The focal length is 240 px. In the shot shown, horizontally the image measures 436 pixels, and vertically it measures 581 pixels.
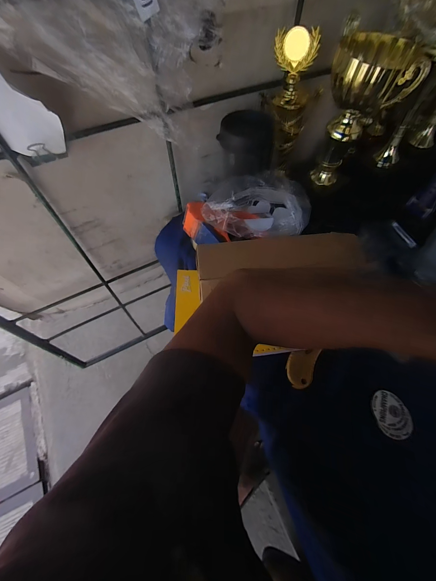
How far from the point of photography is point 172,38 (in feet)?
0.858

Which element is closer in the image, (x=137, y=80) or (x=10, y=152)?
(x=137, y=80)

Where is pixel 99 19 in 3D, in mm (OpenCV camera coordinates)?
(-123, -281, 252)

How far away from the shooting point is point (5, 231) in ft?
1.309

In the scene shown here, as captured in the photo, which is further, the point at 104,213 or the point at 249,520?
the point at 249,520

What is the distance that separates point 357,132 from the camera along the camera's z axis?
1.154 ft

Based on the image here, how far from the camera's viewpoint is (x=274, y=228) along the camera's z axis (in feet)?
1.202

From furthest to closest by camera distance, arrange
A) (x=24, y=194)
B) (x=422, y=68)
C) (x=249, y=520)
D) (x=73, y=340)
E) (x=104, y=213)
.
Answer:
(x=73, y=340) > (x=249, y=520) > (x=104, y=213) > (x=24, y=194) > (x=422, y=68)

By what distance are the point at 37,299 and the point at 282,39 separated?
659mm

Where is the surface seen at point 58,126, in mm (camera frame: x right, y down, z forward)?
(-191, -196, 291)

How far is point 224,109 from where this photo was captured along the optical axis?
41.2cm

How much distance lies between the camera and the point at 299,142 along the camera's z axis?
0.553 m

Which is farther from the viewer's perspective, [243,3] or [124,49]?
[243,3]

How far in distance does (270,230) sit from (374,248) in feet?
0.796

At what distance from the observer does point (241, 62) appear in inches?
14.55

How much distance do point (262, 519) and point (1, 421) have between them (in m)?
1.355

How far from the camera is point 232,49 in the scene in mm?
352

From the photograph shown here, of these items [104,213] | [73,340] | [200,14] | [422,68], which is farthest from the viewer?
[73,340]

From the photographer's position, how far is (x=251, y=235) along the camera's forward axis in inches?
14.49

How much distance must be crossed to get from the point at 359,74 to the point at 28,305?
71.4 centimetres

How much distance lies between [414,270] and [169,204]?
46.2 centimetres

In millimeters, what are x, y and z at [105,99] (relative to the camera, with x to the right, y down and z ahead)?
(-126, -214, 272)

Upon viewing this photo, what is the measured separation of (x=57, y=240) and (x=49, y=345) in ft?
1.093
